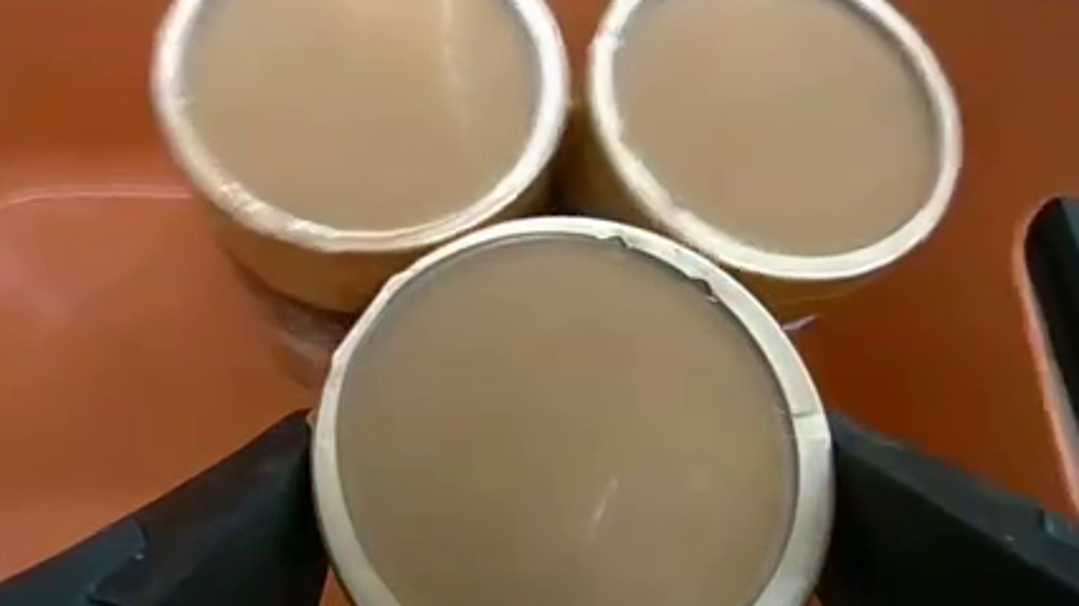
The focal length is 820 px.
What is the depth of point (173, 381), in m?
0.21
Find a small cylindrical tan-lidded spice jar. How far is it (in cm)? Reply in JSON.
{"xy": [771, 148], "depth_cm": 12.2}
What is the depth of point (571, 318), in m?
0.11
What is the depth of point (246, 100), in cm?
11.5
